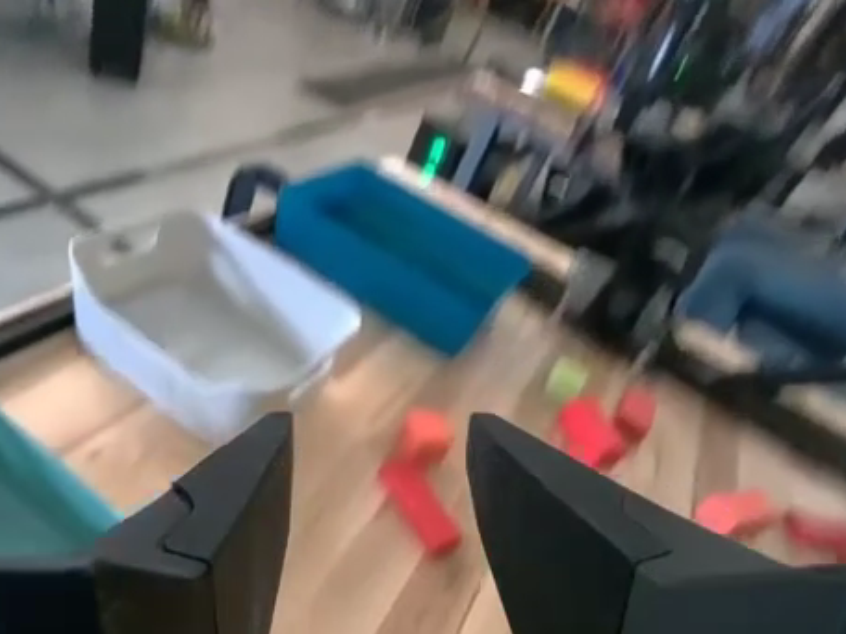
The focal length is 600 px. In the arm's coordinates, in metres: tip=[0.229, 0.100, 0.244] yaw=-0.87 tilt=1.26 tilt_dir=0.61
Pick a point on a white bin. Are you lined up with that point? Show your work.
White bin: pixel (210, 321)
Going straight down, the gripper lands: below the picture
Offset right in the picture: about -0.053 m
Offset up in the picture: about 0.347 m
Picture right, in the arm's axes = (cos(yaw), sin(yaw)) = (cos(-0.87), sin(-0.87)) = (0.645, -0.764)
Picture up, in the arm's axes = (-sin(yaw), cos(yaw)) = (0.764, 0.645)
Move = offset right * picture right + offset up * picture up = -0.053 * (0.645, -0.764) + 0.347 * (0.764, 0.645) = (0.231, 0.264) m
Target = tip + move = (0.229, 0.100) + (0.231, 0.264) = (0.460, 0.364) m
Length of the move = sqrt(0.231^2 + 0.264^2) = 0.351 m
Lined up (within 0.02 m)? 0.351 >= 0.02, so no
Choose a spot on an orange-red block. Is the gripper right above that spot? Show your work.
Orange-red block: pixel (403, 482)
Going straight down, the gripper lands: below the picture
Offset right in the picture: about 0.114 m
Offset up in the picture: about 0.210 m
Picture right, in the arm's axes = (cos(yaw), sin(yaw)) = (cos(-0.87), sin(-0.87)) = (0.645, -0.764)
Picture up, in the arm's axes = (-sin(yaw), cos(yaw)) = (0.764, 0.645)
Move = offset right * picture right + offset up * picture up = 0.114 * (0.645, -0.764) + 0.210 * (0.764, 0.645) = (0.234, 0.048) m
Target = tip + move = (0.229, 0.100) + (0.234, 0.048) = (0.463, 0.148) m
Length of the move = sqrt(0.234^2 + 0.048^2) = 0.239 m
Lined up (within 0.02 m)? 0.239 >= 0.02, so no
